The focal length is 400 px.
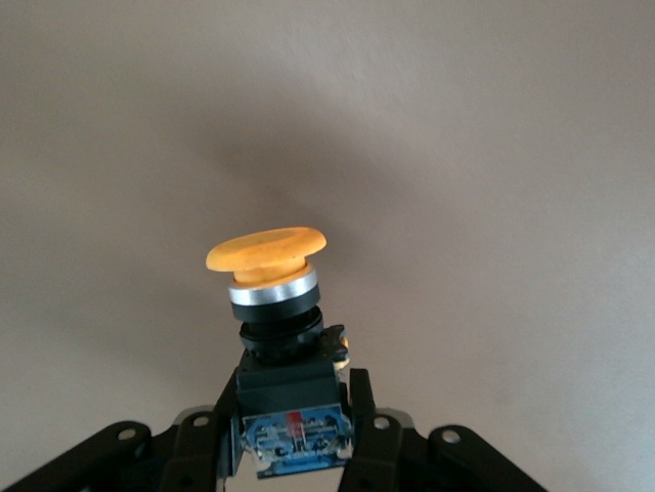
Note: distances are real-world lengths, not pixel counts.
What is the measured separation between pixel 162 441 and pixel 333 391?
2.09 inches

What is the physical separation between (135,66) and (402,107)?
7.44 inches

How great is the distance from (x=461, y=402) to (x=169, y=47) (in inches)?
15.48

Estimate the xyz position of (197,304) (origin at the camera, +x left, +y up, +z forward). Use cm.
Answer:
(11.4, -4.9, 34.0)

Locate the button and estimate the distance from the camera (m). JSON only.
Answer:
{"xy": [271, 297], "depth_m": 0.136}

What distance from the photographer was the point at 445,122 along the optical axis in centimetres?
29.1

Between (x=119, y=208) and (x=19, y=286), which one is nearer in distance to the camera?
(x=119, y=208)

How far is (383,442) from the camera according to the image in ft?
0.35

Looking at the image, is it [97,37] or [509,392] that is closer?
[97,37]

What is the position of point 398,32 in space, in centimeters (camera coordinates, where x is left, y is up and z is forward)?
(-4.7, 14.7, 26.8)

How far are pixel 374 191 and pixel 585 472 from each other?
0.40m

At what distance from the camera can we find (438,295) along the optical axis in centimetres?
34.4

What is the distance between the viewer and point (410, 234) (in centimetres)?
32.2

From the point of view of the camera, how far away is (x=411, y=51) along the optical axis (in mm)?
273

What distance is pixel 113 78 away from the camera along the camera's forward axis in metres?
0.27

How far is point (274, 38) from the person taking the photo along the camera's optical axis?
268 mm

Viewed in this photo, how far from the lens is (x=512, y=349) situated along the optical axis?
1.204 feet

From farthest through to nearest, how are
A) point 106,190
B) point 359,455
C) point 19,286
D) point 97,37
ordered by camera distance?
1. point 19,286
2. point 106,190
3. point 97,37
4. point 359,455
